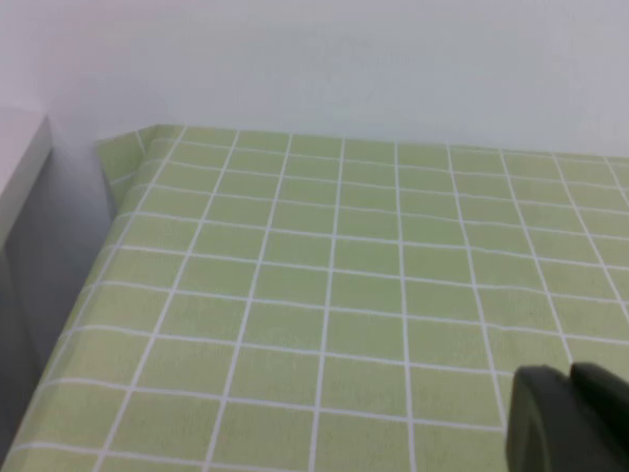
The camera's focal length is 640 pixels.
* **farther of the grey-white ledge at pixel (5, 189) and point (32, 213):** point (32, 213)
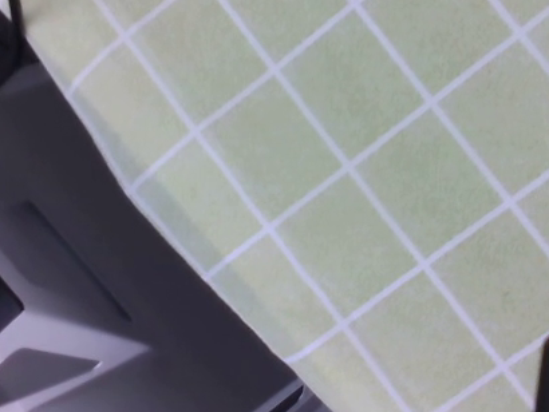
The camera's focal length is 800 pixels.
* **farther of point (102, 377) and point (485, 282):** point (102, 377)
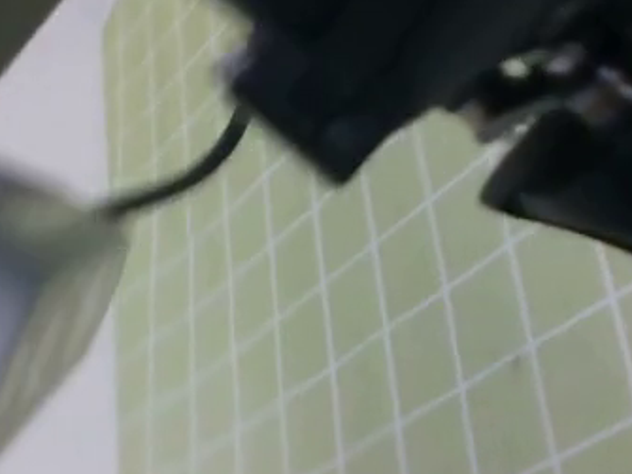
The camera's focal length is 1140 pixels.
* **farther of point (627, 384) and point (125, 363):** point (125, 363)
